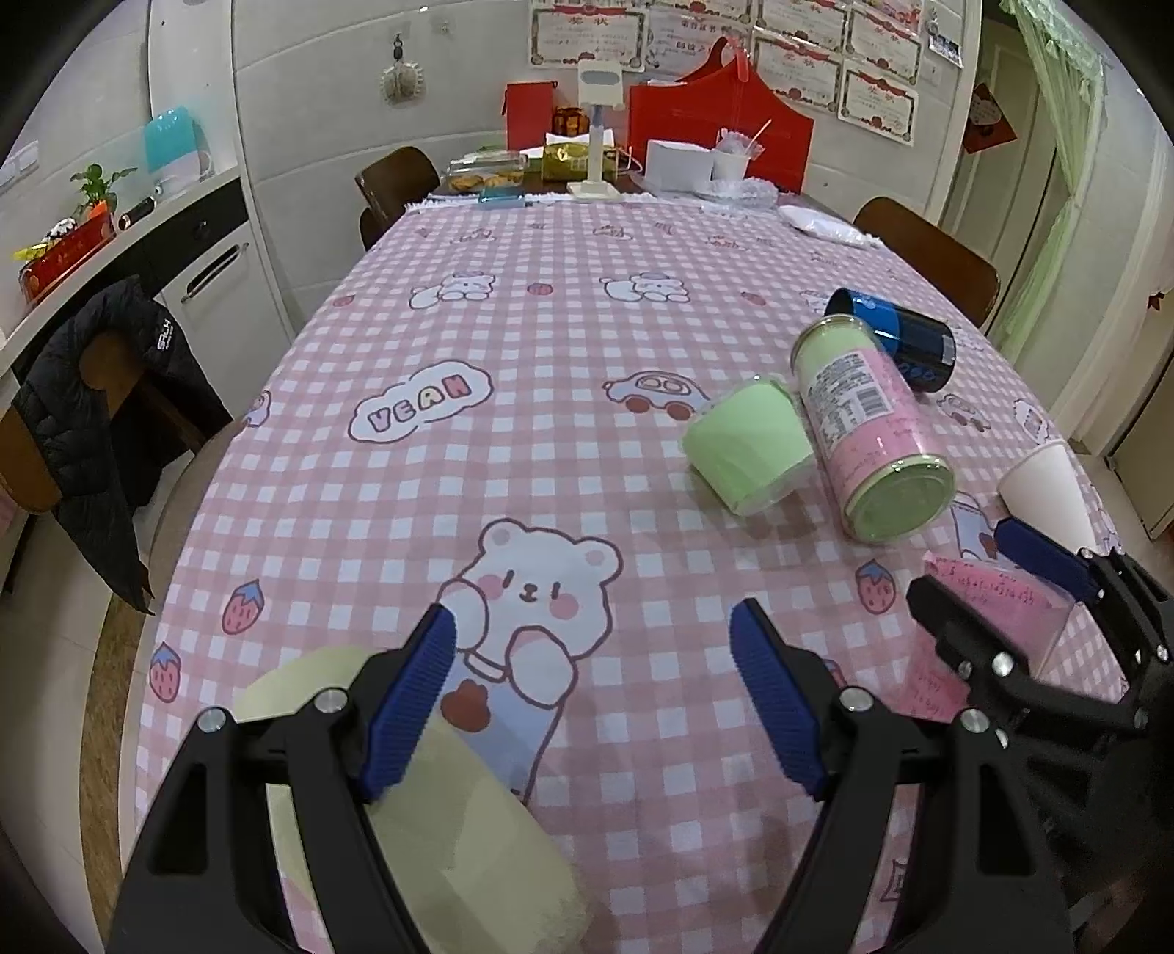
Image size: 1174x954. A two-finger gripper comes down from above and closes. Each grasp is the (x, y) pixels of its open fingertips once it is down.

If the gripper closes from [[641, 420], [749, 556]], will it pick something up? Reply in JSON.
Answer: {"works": false, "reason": "misses"}

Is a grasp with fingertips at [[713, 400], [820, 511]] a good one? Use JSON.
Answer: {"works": true}

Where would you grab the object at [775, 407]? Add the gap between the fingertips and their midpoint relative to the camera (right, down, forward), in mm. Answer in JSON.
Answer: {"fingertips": [[676, 409], [826, 506]], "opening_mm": 90, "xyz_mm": [77, -17, 209]}

